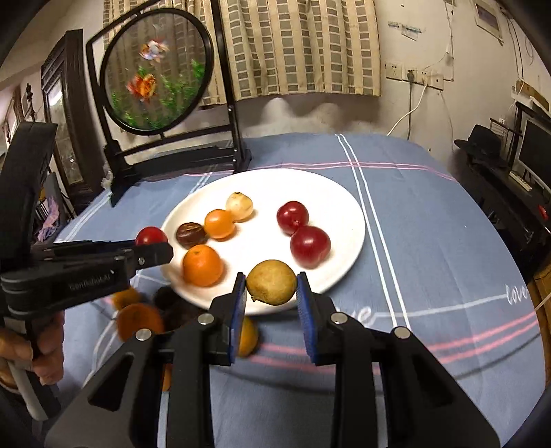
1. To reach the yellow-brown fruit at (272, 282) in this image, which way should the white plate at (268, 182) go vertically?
down
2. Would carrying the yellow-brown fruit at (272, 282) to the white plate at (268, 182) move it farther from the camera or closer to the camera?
farther
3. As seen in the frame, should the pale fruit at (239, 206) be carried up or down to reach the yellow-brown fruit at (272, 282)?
down
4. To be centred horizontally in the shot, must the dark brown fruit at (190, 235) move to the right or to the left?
right
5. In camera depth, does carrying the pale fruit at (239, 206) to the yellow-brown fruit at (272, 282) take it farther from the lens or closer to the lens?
closer
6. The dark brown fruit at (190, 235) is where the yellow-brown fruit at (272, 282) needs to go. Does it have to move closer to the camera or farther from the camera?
farther
